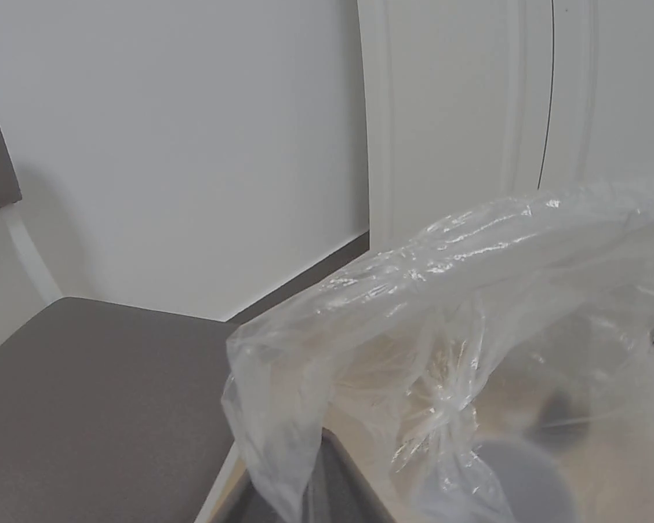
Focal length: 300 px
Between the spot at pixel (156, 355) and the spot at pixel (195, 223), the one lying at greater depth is the spot at pixel (195, 223).
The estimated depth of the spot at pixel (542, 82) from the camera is 16in.
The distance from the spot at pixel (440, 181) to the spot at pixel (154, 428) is 26in.
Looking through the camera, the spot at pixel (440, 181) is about 25in away.
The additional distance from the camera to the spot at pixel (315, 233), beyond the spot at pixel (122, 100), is 21in.
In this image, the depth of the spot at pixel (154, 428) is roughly 7in.
